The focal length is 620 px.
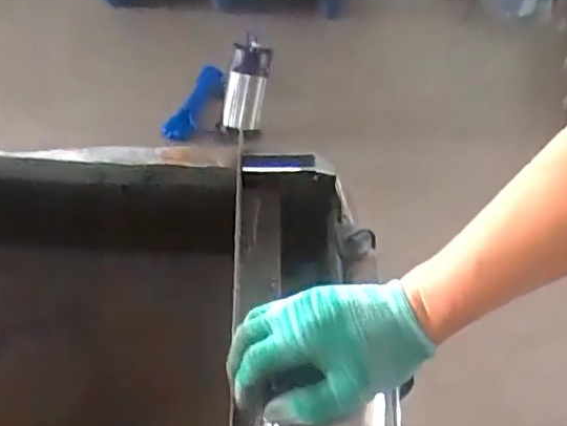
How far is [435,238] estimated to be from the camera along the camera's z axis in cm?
215.3

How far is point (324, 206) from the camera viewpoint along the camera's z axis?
812mm

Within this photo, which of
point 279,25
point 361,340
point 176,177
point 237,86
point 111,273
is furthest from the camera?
point 279,25

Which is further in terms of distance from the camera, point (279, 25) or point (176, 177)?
point (279, 25)

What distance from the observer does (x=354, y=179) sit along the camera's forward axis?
1.921m

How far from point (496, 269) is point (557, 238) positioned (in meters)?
0.044

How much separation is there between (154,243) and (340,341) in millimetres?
562

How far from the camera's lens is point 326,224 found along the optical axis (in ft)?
2.719

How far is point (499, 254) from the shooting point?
17.31 inches

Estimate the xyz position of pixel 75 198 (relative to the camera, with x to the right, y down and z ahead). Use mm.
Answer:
(-287, -18, 850)

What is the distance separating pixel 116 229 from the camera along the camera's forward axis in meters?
0.903

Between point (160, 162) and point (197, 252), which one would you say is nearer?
point (160, 162)

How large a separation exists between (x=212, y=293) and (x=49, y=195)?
0.307 m

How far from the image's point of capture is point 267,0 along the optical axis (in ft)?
7.336

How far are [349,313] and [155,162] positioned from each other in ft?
1.364

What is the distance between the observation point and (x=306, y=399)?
42.8 centimetres

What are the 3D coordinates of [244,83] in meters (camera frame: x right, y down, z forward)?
(-0.116, -0.365, 1.828)

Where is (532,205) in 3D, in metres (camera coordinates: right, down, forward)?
(0.169, -0.004, 0.433)

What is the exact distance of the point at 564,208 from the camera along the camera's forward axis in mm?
427

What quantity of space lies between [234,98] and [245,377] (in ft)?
4.911

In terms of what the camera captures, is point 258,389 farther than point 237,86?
No

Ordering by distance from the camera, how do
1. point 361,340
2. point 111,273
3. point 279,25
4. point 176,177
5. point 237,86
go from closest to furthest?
point 361,340
point 176,177
point 111,273
point 237,86
point 279,25

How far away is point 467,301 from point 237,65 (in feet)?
4.865
